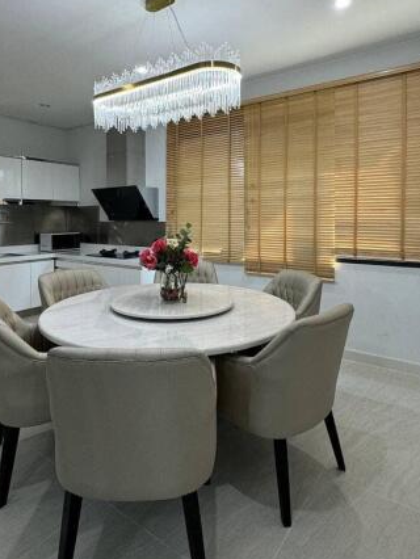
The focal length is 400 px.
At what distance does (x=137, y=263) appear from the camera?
4.70 metres

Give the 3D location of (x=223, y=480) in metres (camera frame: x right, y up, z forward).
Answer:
(0.06, -0.97, 2.10)

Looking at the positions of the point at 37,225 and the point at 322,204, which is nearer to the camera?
the point at 322,204

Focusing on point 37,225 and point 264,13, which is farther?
point 37,225

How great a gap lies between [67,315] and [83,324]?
233 mm

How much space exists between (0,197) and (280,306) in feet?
13.3

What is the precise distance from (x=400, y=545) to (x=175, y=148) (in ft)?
13.0

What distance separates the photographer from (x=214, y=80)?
2125 millimetres

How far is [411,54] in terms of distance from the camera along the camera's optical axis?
2.97 m

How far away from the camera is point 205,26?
2643mm

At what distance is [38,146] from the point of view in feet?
18.1

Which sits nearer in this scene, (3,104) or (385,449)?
(385,449)

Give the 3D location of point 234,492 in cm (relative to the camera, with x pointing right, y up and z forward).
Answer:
(11, -98, 202)

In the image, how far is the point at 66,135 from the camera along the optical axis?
5.85 metres

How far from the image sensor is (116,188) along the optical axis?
4.84 meters

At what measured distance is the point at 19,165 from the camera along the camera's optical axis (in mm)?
4939

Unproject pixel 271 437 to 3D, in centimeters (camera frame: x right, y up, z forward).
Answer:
(25, -64, 178)

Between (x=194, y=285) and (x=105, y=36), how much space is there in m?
2.01

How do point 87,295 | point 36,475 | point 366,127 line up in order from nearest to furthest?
point 36,475
point 87,295
point 366,127

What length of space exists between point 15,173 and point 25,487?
4065 mm

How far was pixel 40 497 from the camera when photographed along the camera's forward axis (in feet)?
6.44

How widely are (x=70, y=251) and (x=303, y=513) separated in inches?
189

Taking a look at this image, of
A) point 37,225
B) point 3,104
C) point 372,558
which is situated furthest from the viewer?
point 37,225
